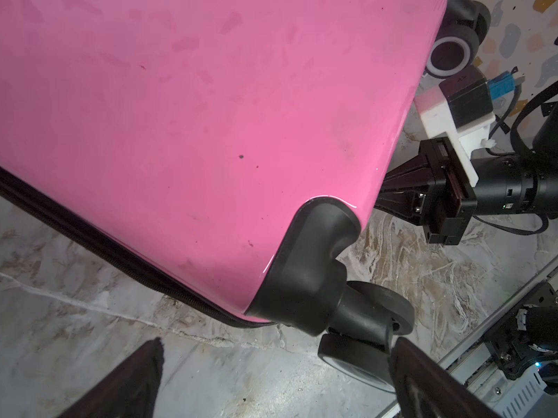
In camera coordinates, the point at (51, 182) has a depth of 10.2 centimeters.
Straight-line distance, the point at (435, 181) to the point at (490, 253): 33.3 centimeters.
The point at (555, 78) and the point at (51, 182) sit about 82.3 centimeters from each other.
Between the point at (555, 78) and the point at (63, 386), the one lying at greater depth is the point at (555, 78).
